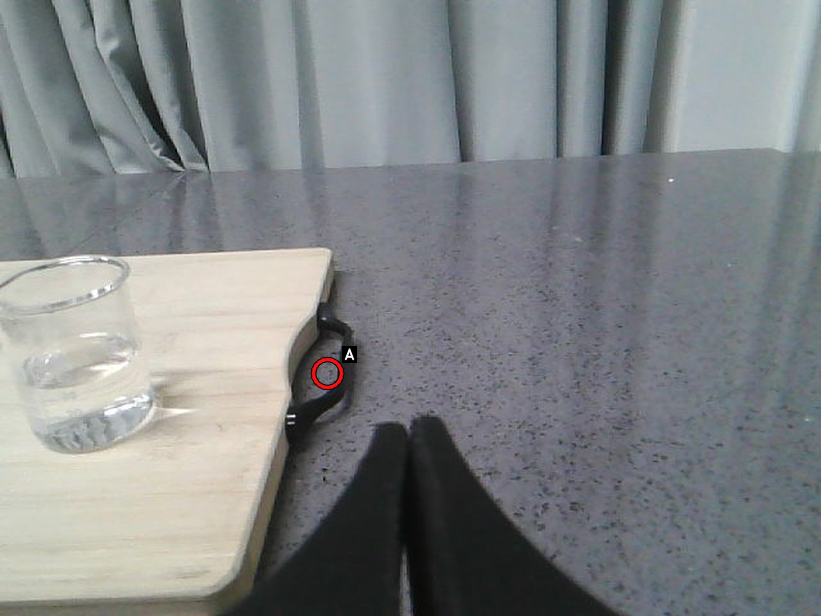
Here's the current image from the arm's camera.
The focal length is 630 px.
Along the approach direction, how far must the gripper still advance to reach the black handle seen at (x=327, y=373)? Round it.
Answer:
Approx. 7 in.
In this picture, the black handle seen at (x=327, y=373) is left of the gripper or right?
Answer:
The answer is left.
